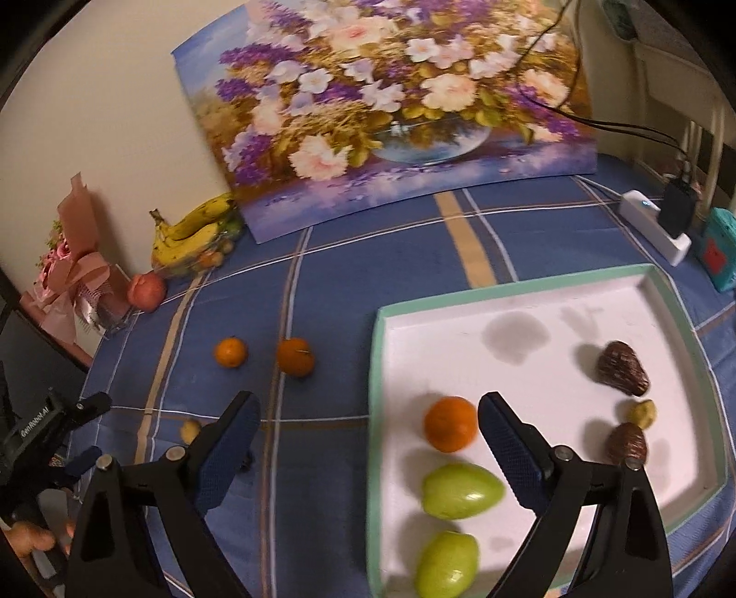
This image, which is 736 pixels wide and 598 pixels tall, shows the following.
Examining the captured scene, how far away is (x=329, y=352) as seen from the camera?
26.2 centimetres

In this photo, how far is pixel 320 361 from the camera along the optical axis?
10.20 inches

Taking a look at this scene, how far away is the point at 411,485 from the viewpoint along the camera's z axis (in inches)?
6.72

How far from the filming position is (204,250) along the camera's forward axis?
41.4 cm

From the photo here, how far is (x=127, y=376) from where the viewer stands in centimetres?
35.5

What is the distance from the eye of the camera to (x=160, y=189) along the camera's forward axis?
41.2cm

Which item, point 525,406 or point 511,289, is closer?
point 525,406

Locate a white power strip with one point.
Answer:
[653, 226]

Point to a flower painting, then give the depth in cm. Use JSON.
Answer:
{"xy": [391, 106], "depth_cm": 29.1}

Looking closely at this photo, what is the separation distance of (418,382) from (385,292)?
102 millimetres

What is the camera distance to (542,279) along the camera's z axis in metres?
0.203

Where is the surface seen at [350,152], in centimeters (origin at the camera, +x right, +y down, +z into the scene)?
(-2.2, -22.2, 33.7)

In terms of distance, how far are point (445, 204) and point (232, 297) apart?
31.9 centimetres

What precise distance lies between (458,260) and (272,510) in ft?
0.960

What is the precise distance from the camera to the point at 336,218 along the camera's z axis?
402 millimetres

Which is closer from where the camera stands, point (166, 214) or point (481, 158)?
point (481, 158)

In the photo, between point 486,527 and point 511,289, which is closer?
point 486,527

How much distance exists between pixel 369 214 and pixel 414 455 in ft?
1.038

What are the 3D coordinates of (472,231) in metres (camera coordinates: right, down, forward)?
(0.120, -0.096, 0.294)
